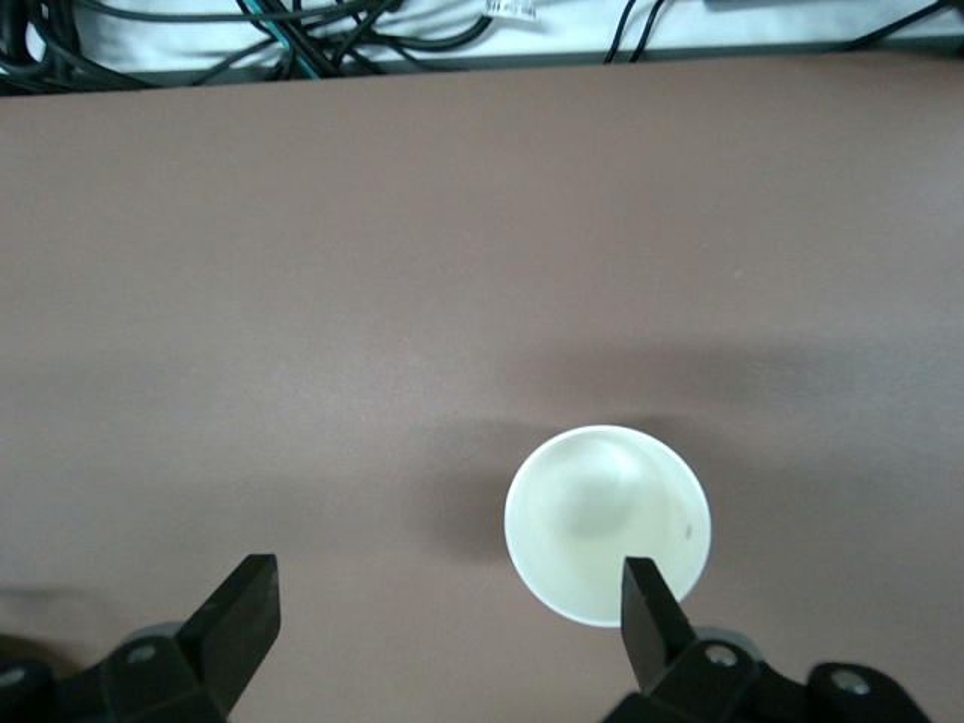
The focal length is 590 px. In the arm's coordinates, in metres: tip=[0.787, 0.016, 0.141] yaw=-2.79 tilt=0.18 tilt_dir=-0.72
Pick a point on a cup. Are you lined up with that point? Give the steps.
Cup: pixel (604, 496)
Going straight down, the gripper lands at: (493, 504)
Error right in the image ≈ 0.058 m
Error up in the image ≈ 0.005 m
Image right, in the arm's axes = (cos(yaw), sin(yaw)) = (cos(-2.79), sin(-2.79)) = (-0.939, -0.344)
Image up, in the arm's axes = (-sin(yaw), cos(yaw)) = (0.344, -0.939)
Move = error right × image right + error up × image up = 0.058 × (-0.939, -0.344) + 0.005 × (0.344, -0.939) = (-0.053, -0.025) m
Goal = tip + move = (0.787, 0.016) + (-0.053, -0.025) = (0.734, -0.009) m
Distance to move = √((-0.053)² + (-0.025)²) = 0.059 m
Lined up (within 0.02 m)? 0.059 ≥ 0.02, so no
